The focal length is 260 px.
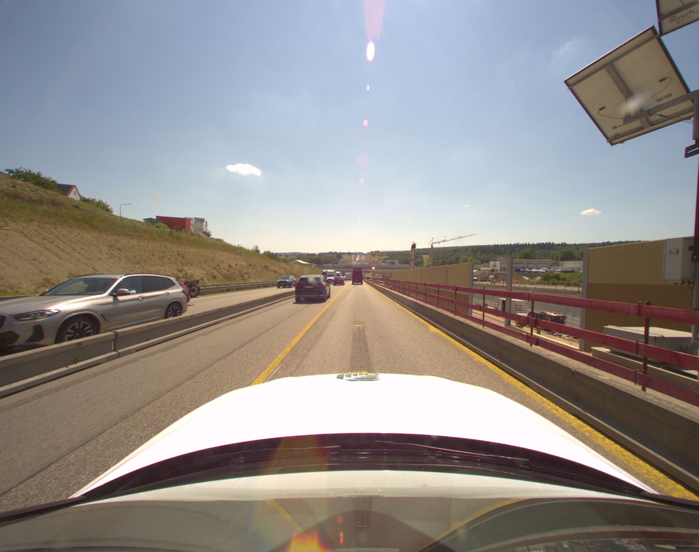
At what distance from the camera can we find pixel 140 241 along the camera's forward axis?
28937 mm

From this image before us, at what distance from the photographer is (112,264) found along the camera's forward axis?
68.9ft

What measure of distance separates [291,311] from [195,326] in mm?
4377

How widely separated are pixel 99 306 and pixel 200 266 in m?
31.0

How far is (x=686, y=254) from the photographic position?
3626 millimetres

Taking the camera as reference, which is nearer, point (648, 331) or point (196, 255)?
point (648, 331)

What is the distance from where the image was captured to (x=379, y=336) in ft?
21.7

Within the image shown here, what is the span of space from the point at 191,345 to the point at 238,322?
2973 millimetres

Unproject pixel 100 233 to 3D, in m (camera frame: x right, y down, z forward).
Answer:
(-24.05, -3.84, 24.80)

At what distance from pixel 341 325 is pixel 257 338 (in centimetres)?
257

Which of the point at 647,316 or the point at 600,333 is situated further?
the point at 600,333

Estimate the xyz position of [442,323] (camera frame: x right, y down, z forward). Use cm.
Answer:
(246, 137, 734)

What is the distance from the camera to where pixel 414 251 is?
2641 inches

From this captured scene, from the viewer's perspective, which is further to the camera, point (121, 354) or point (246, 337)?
point (246, 337)

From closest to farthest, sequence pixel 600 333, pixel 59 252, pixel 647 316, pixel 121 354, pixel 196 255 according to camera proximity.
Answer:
pixel 647 316
pixel 600 333
pixel 121 354
pixel 59 252
pixel 196 255

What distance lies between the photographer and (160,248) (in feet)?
101

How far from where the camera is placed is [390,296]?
59.9ft

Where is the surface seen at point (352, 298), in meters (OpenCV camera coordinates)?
(-0.14, 1.63, 17.68)

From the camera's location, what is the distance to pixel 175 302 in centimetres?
842

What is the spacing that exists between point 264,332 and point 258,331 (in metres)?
0.21

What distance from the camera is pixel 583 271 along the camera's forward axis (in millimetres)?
9701

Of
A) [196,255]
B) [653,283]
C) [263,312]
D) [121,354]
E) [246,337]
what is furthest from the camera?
[196,255]

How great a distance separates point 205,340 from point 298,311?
5.37 m
